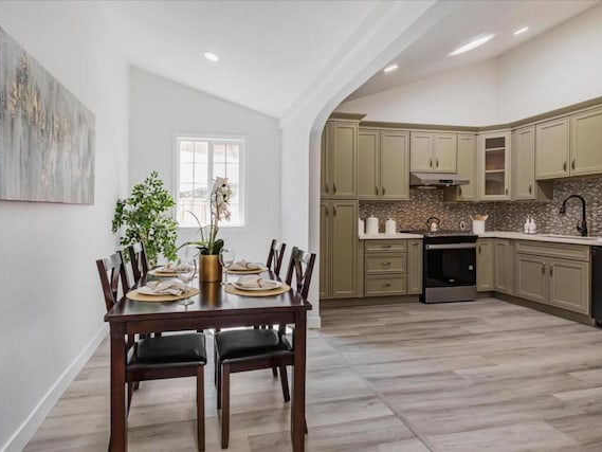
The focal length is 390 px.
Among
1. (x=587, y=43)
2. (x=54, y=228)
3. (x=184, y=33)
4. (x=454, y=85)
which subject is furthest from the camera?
(x=454, y=85)

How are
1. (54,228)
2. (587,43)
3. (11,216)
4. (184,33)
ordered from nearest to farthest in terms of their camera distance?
(11,216) → (54,228) → (184,33) → (587,43)

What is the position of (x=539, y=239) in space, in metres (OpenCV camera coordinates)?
(2.92, 0.17, 4.86)

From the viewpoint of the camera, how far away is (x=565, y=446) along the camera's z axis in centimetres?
209

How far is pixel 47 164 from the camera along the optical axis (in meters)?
2.25

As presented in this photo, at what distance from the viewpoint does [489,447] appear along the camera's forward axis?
2070mm

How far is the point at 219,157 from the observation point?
560cm

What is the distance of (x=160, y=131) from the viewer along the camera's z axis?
530 centimetres

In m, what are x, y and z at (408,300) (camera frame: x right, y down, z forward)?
(1.47, 1.01, 5.34)

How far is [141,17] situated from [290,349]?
11.1 feet

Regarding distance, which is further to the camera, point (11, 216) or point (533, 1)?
point (533, 1)

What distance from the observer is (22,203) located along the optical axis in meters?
1.99

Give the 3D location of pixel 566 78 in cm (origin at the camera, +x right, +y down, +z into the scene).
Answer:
(339, -188, 507)

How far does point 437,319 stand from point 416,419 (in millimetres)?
2361

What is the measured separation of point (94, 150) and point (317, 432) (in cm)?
290

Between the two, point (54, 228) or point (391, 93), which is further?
point (391, 93)

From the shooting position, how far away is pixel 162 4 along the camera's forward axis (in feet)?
10.8

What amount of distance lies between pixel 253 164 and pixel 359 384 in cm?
365

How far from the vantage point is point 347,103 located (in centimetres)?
559

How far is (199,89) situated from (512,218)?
496 cm

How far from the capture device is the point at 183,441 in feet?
6.71

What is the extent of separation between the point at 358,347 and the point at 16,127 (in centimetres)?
299

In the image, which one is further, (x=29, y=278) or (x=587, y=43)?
(x=587, y=43)
